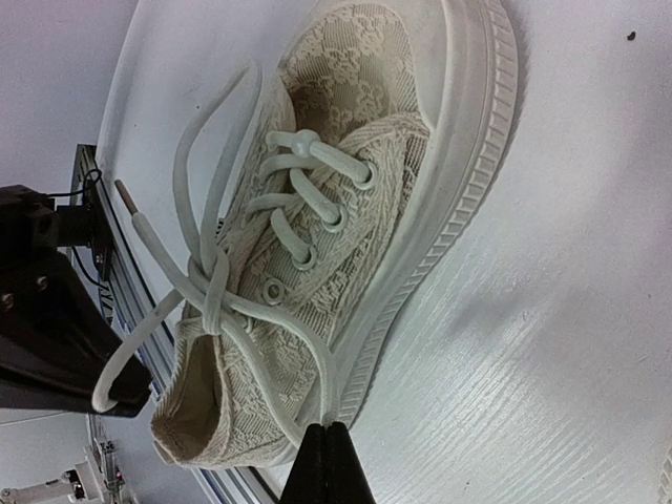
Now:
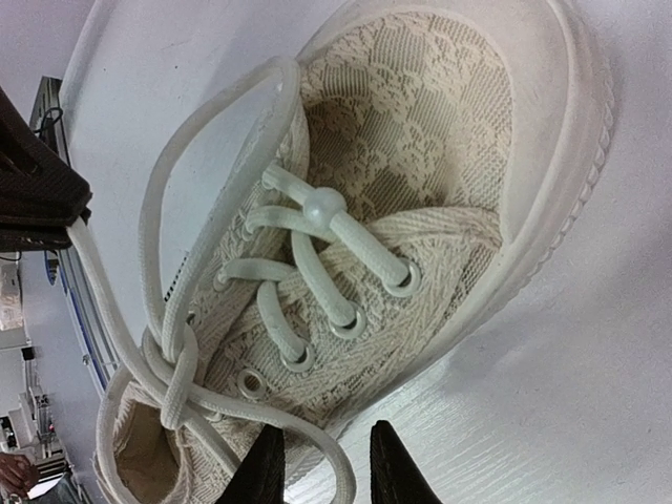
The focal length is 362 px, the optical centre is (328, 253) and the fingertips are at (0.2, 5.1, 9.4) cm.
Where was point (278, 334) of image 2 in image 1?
[288, 241]
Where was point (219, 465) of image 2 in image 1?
[253, 382]
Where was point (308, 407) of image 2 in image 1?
[317, 300]
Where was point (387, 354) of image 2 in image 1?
[368, 235]
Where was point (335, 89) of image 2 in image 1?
[307, 75]
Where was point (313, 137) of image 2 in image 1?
[302, 116]
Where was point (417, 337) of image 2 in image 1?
[387, 217]
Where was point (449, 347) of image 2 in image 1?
[420, 230]
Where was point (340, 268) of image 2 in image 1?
[323, 180]
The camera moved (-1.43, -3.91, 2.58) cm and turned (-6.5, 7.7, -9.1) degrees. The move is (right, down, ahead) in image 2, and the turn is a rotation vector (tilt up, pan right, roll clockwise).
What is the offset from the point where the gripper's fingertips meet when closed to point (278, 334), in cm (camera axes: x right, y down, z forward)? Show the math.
Match in image 1: (288, 241)
Lens distortion: small
With the camera's turn undone = (288, 241) rotated by (6.5, -7.7, 9.1) degrees = (243, 188)
Disparity in y = 188 − 334 = -146 px
Pixels from centre = 188 − 253 = -65 px
Depth = (focal length × move down − pixels from centre × move ahead) / disparity = (362 × (-3.91) − (-65) × 2.58) / (-146) = (-1415.42 − (-167.7)) / (-146) = -1247.72 / (-146) = 8.5 cm
Right of the camera = (x − centre x) × depth / focal length = (278 − 328) × 8.5 / 362 = -1.2 cm
Down from the camera = (y − centre y) × depth / focal length = (334 − 253) × 8.5 / 362 = 1.9 cm
From the fingertips = (right, down, depth) − fingertips = (-1.2, 1.9, 8.5) − (0.2, 5.1, 9.4) = (-1.4, -3.2, -0.9) cm
Would closing now pinch that exact spot? no
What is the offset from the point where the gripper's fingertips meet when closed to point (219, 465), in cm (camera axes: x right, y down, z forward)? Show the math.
Match in image 1: (253, 382)
Lens distortion: too large to triangulate
Depth by eye ≈ 9.4 cm
Right of the camera ≈ -3.3 cm
Down from the camera ≈ 6.5 cm
From the fingertips = (right, down, depth) − fingertips = (-3.3, 6.5, 9.4) − (0.2, 5.1, 9.4) = (-3.5, 1.4, 0.0) cm
Would closing now pinch that exact spot? maybe
